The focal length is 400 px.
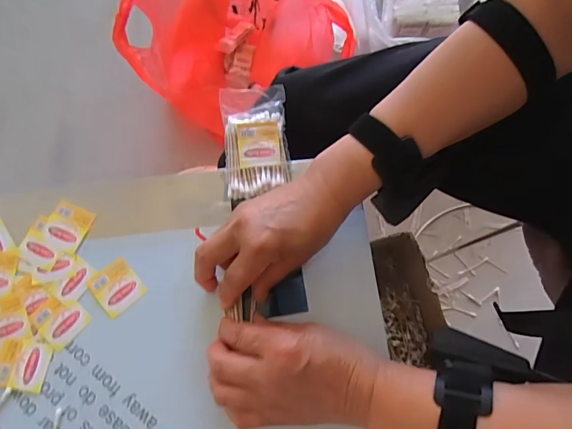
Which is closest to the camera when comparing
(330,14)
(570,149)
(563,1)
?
(563,1)

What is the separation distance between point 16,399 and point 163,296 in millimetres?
144

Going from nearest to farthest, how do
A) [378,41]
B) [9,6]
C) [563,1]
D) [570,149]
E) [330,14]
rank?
[563,1] < [570,149] < [378,41] < [330,14] < [9,6]

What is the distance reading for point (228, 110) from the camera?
1.289 ft

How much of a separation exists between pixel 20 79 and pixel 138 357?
1458mm

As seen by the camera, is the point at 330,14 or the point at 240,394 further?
the point at 330,14

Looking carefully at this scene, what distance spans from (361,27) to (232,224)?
20.53 inches

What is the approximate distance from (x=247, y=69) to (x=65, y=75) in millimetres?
837

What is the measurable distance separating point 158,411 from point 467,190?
0.341m

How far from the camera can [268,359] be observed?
0.288 metres

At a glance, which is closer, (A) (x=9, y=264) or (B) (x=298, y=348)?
(B) (x=298, y=348)

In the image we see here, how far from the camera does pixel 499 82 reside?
0.277 metres

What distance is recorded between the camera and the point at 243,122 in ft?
1.260

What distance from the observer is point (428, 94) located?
0.942 ft

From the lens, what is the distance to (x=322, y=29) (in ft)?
2.312

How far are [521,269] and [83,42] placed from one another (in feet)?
4.520

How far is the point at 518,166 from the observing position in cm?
36.3

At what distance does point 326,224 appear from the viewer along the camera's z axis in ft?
1.037

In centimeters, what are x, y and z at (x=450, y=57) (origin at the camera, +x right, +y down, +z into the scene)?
(11.5, -11.0, 28.1)

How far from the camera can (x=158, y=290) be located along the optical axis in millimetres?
364

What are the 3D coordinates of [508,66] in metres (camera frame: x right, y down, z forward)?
(0.150, -0.100, 0.271)

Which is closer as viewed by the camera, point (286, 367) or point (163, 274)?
point (286, 367)

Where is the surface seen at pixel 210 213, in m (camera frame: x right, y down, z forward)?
(-0.072, -0.001, 0.382)
